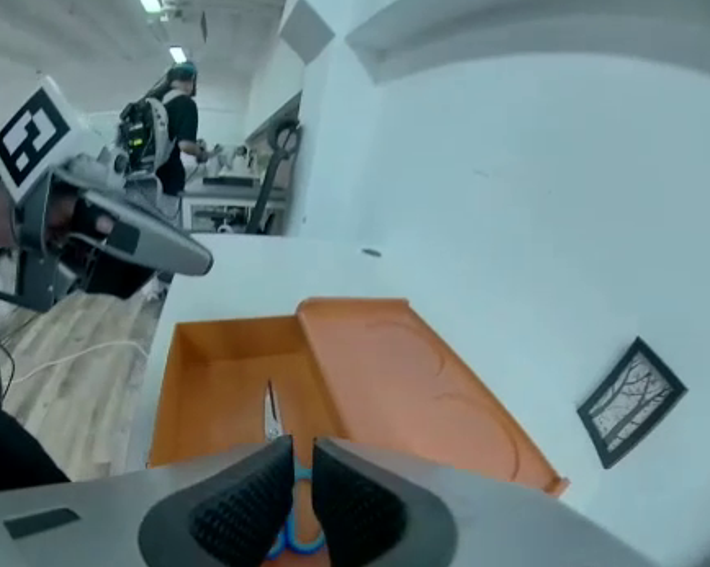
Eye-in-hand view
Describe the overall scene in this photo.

An open orange box with its lid leaning to one side sits on a white surface, with scissors in front of the gripper's dark fingers. Another gripper device with a black-and-white marker cube is at the left, and a person wearing a backpack stands in the background. A small framed picture is on the right.

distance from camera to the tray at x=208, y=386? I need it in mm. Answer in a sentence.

Seen from the camera, the tray at x=208, y=386 lies at a depth of 239 millimeters.

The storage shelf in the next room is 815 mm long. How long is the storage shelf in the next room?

The storage shelf in the next room is 815 mm long.

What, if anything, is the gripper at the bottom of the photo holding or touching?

Its fingers are at the handles of a pair of scissors, though it isn't clear whether they are gripping them.

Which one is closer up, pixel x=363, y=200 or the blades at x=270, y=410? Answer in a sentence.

Depth-wise, of pixel x=363, y=200 and the blades at x=270, y=410, the nearer is the blades at x=270, y=410.

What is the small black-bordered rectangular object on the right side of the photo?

A framed picture of bare trees

